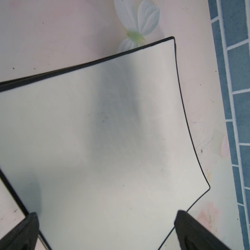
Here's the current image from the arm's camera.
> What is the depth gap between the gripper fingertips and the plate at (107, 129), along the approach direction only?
About 0.077 meters, forward only.
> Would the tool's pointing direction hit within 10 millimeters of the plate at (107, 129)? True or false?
False.
